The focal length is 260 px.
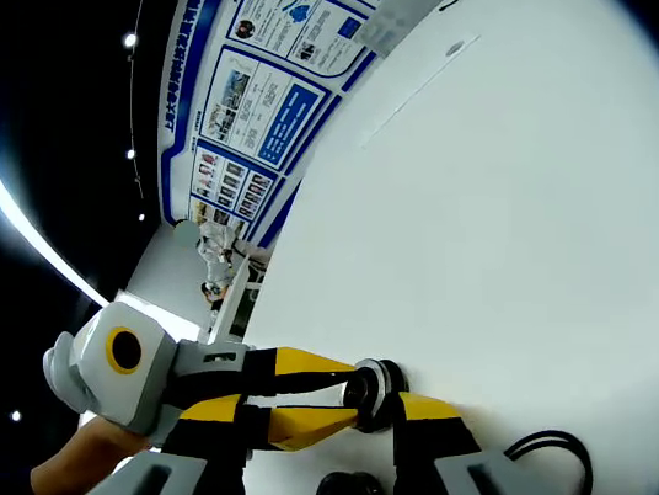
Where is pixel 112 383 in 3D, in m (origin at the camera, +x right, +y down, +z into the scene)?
(-0.125, 0.074, 0.094)

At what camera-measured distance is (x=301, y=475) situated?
0.150 meters

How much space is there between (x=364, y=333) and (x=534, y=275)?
0.129m

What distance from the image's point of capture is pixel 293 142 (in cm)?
244.6

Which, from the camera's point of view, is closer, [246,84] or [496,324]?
[496,324]

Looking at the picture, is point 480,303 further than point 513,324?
Yes

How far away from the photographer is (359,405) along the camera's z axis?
0.121 metres

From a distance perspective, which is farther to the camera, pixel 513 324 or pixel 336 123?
pixel 336 123

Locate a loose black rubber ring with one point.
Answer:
(548, 462)

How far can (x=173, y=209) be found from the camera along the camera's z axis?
361.3 centimetres

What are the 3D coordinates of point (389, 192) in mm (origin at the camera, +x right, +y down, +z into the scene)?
(62, -58, 263)

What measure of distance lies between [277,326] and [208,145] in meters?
2.834

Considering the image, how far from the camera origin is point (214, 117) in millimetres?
2248

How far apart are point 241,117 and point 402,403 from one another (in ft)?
8.833

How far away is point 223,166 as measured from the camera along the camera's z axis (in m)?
2.823

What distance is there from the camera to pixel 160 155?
2719mm

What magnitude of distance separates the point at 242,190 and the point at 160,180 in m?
1.370

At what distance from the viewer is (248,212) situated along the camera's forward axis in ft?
11.261
